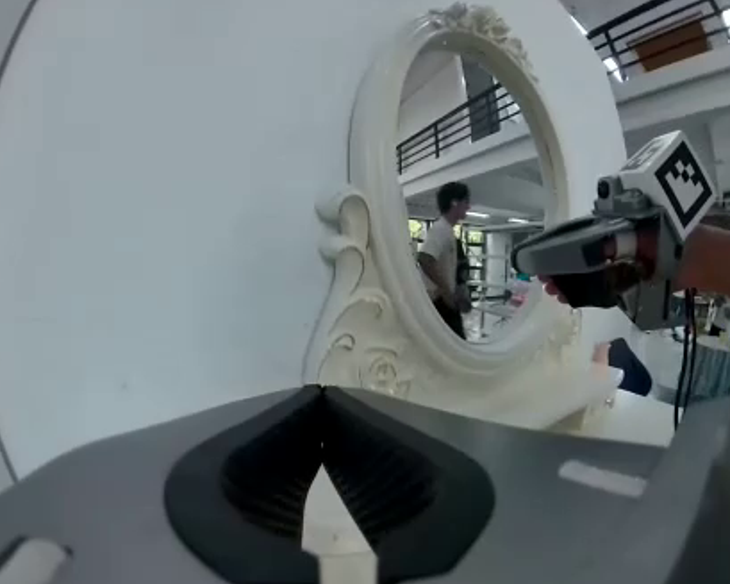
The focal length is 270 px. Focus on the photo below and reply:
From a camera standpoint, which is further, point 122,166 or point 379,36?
point 379,36

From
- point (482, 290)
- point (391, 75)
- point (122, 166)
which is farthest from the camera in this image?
point (482, 290)

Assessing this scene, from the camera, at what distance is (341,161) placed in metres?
0.336

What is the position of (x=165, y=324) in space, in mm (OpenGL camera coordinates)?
(-241, -45, -274)

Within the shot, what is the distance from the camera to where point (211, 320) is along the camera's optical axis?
11.73 inches

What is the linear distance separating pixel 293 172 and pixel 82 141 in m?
0.285

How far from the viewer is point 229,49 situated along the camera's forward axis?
0.248 m

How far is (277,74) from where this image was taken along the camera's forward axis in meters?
0.282

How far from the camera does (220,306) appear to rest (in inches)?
11.82

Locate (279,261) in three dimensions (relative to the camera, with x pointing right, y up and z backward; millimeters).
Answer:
(-107, 37, -323)

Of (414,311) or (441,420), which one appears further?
(414,311)

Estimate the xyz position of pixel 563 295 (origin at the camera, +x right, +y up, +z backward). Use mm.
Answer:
(204, -7, -256)

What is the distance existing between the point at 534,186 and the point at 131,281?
0.754m

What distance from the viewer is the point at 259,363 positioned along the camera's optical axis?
330 mm

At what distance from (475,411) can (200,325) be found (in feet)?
1.525

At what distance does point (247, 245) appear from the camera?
0.304 m

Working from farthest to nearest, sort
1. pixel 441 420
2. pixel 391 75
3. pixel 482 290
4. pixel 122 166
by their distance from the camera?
pixel 482 290, pixel 391 75, pixel 122 166, pixel 441 420

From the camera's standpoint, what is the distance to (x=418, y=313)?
0.365 metres

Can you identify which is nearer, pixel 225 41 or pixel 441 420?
pixel 441 420

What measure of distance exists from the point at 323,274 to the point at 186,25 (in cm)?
41.1

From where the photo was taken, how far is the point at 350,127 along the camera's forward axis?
1.070 feet

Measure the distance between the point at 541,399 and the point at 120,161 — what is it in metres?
0.871

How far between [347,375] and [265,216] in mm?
227
